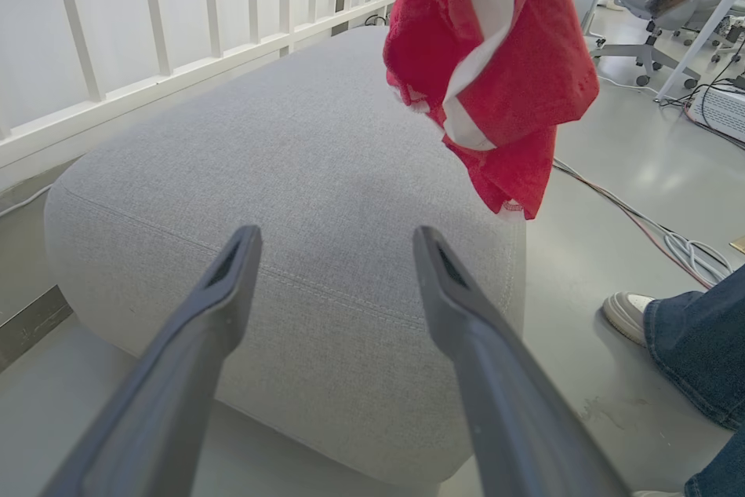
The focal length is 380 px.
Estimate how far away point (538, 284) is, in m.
0.815
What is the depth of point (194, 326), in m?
0.075
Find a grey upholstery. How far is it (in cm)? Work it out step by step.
Position in the image: (292, 144)
Endpoints: (181, 104), (450, 475)
Size in the image = sqrt((450 - 181)^2 + (475 - 104)^2) = 458 px
Real size ≈ 54.8 cm
Distance from the camera = focal length * real size / size in the image = 380 * 54.8 / 458 = 45.5 cm
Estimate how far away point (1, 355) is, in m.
0.552
